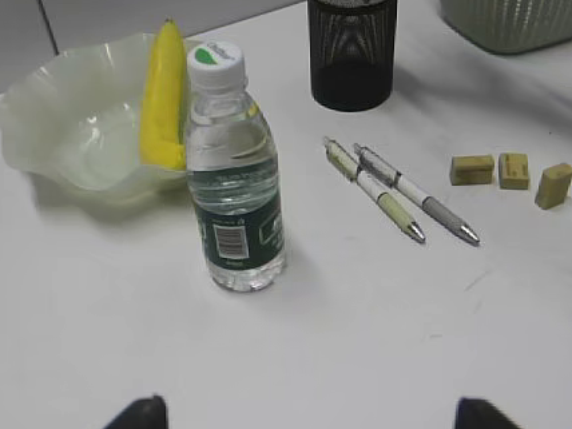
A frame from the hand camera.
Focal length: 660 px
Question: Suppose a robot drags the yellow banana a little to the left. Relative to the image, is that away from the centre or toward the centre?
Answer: away from the centre

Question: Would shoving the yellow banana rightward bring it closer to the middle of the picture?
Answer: yes

